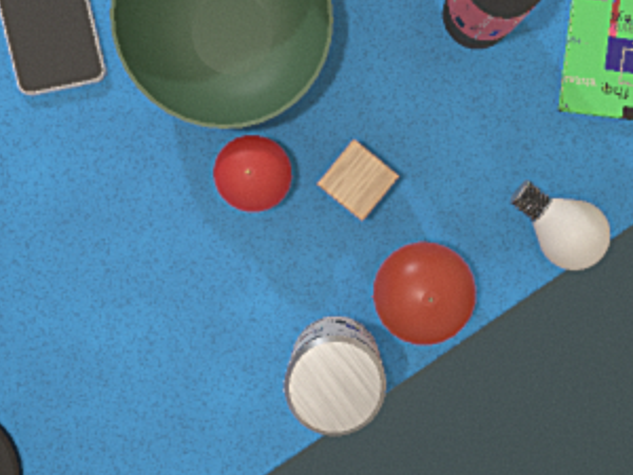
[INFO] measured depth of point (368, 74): 26.9 inches
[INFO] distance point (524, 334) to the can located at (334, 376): 41.6 inches
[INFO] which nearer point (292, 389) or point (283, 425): point (292, 389)
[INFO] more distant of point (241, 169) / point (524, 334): point (524, 334)
